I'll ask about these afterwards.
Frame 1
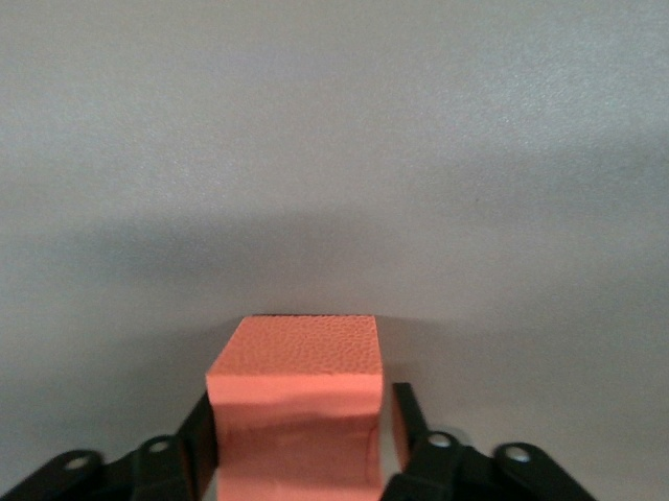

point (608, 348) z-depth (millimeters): 172
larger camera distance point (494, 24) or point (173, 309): point (173, 309)
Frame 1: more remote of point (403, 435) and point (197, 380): point (197, 380)
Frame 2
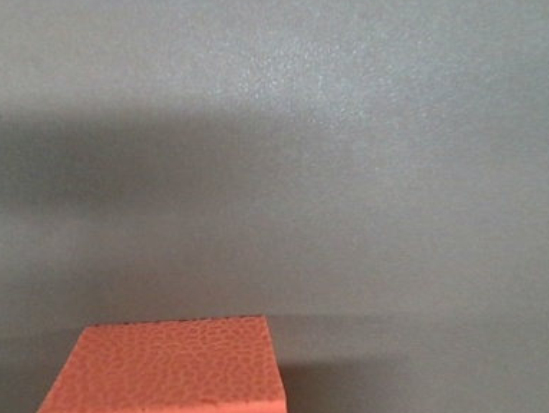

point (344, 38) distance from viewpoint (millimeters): 167
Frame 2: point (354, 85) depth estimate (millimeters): 170
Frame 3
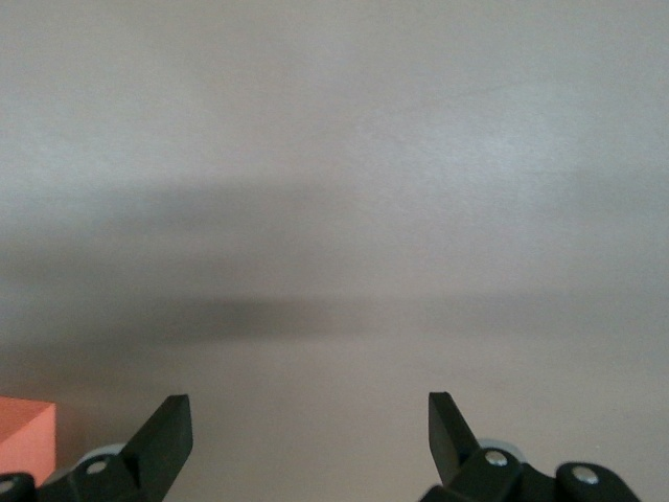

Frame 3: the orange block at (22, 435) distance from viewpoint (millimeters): 294
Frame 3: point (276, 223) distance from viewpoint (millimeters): 297
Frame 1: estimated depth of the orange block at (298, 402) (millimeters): 130
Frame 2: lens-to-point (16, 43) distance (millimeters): 157
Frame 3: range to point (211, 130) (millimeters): 285
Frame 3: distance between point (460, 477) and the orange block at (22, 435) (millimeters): 336
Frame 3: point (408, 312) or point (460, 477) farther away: point (408, 312)
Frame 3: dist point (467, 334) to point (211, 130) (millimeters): 243
